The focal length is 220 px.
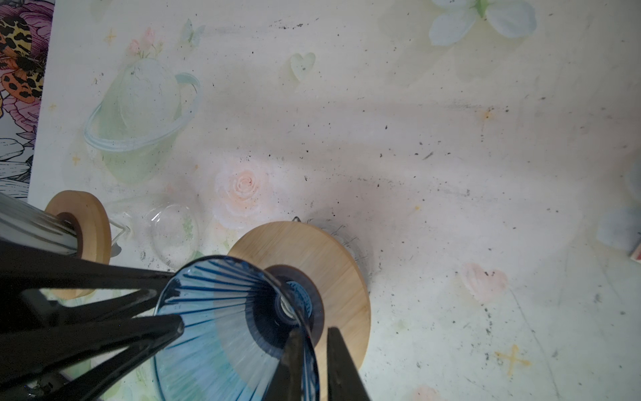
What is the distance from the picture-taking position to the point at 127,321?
0.101 meters

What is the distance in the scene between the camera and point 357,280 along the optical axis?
0.144 m

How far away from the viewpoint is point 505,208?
0.207 meters

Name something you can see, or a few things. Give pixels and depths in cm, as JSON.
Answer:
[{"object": "wooden collar", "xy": [82, 236], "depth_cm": 21.2}, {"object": "coffee filter", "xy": [235, 312], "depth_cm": 15.2}]

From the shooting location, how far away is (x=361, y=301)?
142 mm

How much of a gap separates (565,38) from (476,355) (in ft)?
0.909

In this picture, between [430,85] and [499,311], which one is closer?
[499,311]

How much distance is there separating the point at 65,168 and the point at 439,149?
25.33 inches

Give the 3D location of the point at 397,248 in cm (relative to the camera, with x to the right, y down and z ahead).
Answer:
(8.7, 3.6, 23.7)

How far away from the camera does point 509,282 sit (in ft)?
0.672

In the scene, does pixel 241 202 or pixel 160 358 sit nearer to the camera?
pixel 160 358

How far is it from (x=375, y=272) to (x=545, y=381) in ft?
0.535

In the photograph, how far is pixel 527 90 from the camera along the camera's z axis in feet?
0.671

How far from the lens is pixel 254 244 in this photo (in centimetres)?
16.7

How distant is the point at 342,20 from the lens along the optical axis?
262 millimetres

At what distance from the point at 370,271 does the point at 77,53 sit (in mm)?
650

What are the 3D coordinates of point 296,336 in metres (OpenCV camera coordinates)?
(-0.007, 0.044, 0.086)

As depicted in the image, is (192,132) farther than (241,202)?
Yes
